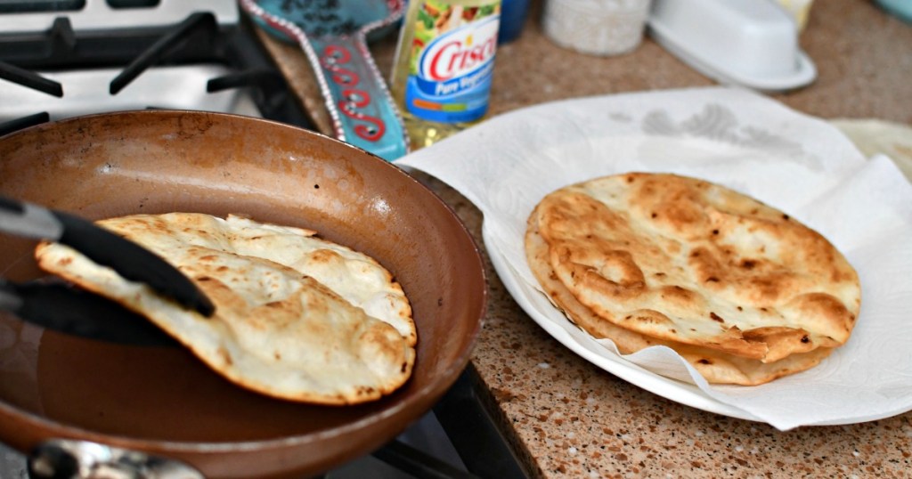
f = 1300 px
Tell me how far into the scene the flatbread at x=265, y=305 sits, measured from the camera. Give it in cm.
61.4

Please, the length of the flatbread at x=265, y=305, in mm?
185

